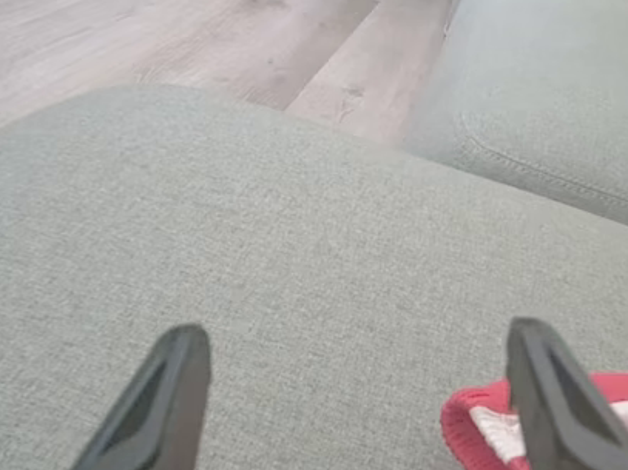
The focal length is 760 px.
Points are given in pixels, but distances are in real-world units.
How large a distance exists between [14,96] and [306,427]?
114.6cm

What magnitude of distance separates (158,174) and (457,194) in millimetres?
186

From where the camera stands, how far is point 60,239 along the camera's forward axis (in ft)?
1.138

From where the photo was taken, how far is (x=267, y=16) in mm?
1974

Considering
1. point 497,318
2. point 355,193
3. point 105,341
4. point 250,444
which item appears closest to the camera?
point 250,444

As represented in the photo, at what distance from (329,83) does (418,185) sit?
1.235 metres

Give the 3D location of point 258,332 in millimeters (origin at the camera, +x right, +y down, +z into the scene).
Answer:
(-23, 40, 312)

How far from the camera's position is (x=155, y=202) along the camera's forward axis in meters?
0.387

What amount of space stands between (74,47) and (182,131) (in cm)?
113.5

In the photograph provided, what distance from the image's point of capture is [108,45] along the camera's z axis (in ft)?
5.070

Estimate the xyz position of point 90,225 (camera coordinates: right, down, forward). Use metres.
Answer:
(-0.104, -0.004, 0.359)

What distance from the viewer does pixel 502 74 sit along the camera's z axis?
32.36 inches

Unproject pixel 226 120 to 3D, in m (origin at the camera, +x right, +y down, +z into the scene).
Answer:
(-0.057, -0.074, 0.503)

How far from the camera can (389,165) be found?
0.497m

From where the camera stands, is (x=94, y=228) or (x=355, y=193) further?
(x=355, y=193)

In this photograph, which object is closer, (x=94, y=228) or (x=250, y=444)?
(x=250, y=444)

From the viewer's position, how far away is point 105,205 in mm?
377

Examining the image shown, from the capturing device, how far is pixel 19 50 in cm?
142.4

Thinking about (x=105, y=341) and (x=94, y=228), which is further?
(x=94, y=228)

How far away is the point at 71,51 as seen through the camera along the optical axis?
1.472m

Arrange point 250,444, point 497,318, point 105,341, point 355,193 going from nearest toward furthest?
point 250,444 → point 105,341 → point 497,318 → point 355,193

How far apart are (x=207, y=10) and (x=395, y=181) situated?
60.25 inches

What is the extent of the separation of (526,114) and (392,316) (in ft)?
1.464
